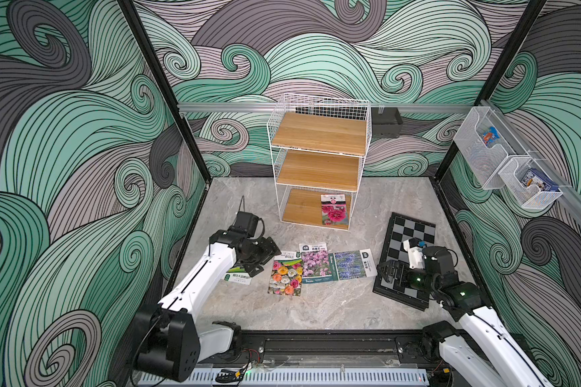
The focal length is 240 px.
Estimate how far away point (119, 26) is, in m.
0.718
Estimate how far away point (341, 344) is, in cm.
77.5
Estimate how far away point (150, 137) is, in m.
0.860
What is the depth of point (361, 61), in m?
0.858
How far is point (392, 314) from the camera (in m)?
0.823
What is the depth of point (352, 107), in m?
0.832
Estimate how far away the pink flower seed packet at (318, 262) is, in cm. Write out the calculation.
Opposite edges: (301, 263), (336, 260)
Actual size ≈ 13.5 cm
Size in pixels = √((336 - 301)² + (263 - 260)²) = 35 px
Distance from the camera = focal length × actual size / size in pixels = 240 × 13.5 / 35 = 92.6 cm
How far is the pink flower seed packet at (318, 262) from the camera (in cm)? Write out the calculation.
Opposite edges: (317, 242), (320, 282)
Actual size ≈ 15.9 cm
Size in pixels = √((320 - 317)² + (282 - 242)²) = 40 px
Distance from the camera = focal length × actual size / size in pixels = 240 × 15.9 / 40 = 95.4 cm
